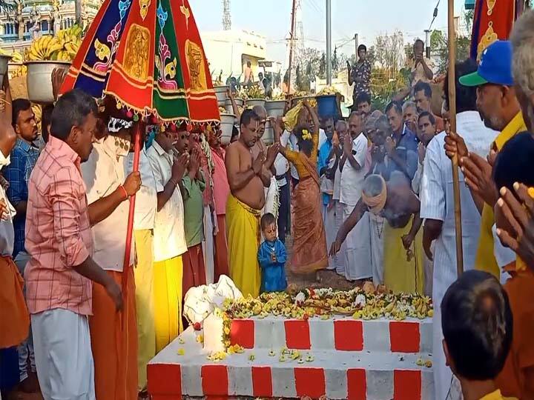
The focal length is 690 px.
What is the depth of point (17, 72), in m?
10.551
